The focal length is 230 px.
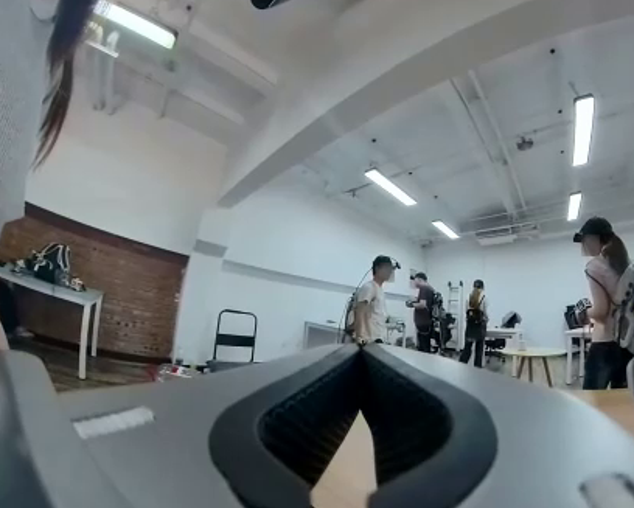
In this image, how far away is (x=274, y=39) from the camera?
1.727m

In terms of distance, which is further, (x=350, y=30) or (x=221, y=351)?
(x=221, y=351)

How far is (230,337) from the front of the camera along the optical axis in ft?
8.891

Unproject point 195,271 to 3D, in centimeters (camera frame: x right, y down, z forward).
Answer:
(-141.8, 20.9, 268.9)

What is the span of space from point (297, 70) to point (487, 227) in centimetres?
453.8

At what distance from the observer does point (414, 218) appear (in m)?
4.648

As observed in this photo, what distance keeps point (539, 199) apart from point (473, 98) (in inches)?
120.37

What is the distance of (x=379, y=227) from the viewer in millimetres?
4869

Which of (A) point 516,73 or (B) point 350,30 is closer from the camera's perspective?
(B) point 350,30

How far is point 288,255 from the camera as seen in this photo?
3603 millimetres

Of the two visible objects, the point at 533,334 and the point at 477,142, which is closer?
the point at 477,142

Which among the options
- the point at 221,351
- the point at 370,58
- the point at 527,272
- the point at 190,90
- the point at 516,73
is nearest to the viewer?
the point at 370,58

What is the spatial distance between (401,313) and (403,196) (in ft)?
9.590

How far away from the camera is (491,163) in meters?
2.606

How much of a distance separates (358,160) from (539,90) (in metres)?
2.590

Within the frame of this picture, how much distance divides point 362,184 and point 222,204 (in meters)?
2.128

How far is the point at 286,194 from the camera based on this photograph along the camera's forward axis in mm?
3641

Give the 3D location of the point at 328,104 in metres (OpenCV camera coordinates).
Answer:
(0.036, -0.821, 1.157)

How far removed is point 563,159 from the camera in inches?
84.67

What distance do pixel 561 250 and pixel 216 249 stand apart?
555.2 cm

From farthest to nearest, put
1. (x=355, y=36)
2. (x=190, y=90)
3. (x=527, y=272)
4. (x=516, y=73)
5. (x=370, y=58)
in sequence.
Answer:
(x=527, y=272) → (x=190, y=90) → (x=516, y=73) → (x=355, y=36) → (x=370, y=58)

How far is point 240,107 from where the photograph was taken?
99.63 inches

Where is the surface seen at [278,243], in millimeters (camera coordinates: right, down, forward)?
(-567, -157, 3530)
